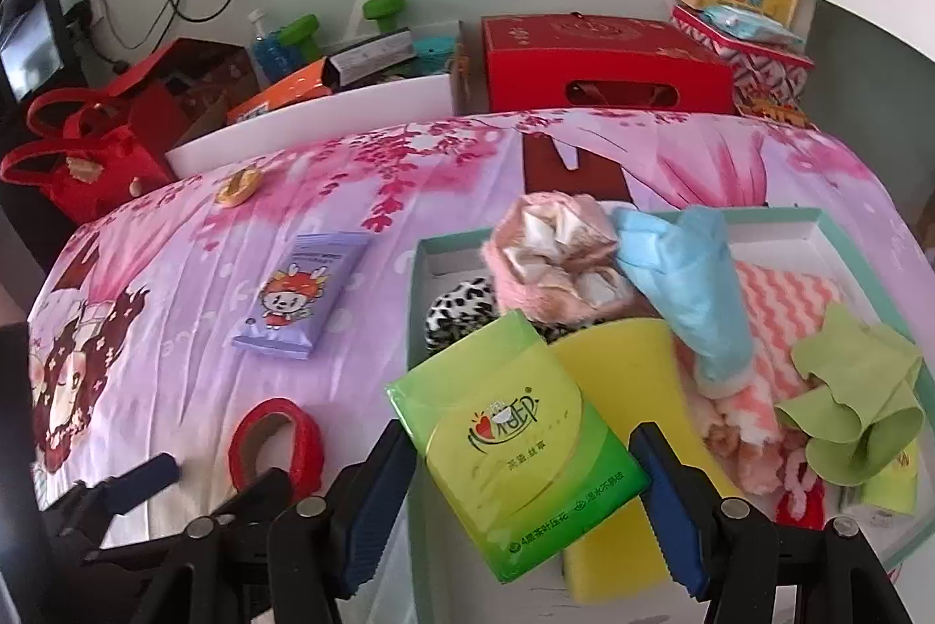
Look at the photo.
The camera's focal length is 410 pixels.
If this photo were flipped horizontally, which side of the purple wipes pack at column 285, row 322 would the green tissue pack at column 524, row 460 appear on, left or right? Left.
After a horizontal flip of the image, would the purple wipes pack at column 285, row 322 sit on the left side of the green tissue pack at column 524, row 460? No.
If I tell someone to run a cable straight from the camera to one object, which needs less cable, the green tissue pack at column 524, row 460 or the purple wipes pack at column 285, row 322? The green tissue pack.
